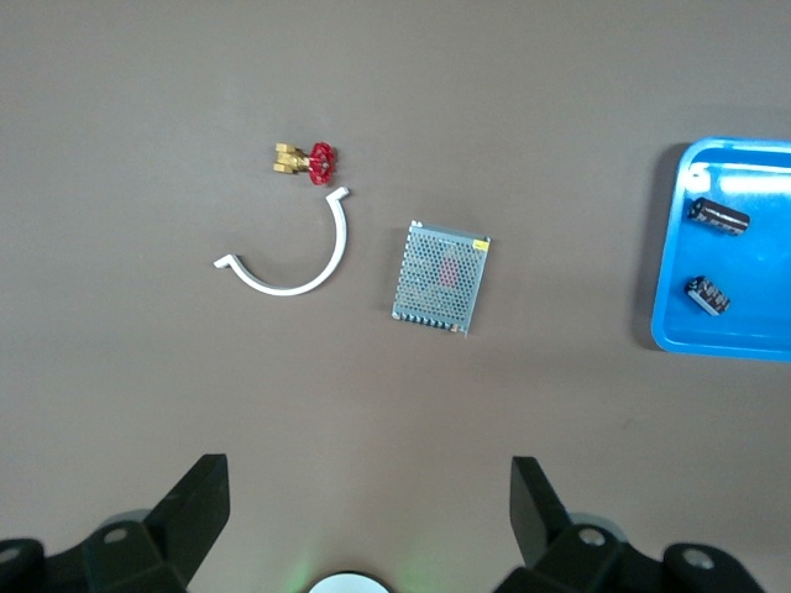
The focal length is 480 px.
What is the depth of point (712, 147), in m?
0.559
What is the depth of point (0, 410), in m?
0.700
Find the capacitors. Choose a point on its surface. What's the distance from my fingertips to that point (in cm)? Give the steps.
Where the fingertips would meet: at (369, 482), depth ≈ 16.4 cm
Capacitors: at (707, 294), depth ≈ 59.0 cm
Ahead = object depth − fingertip depth = 59.0 − 16.4 = 42.6 cm
Right of the fingertips ≈ 39.3 cm
Down from the fingertips ≈ -7.1 cm
Distance = √(ahead² + right² + down²) = √(42.6² + 39.3² + (-7.1)²) = 58.4 cm
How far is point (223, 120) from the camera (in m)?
0.612
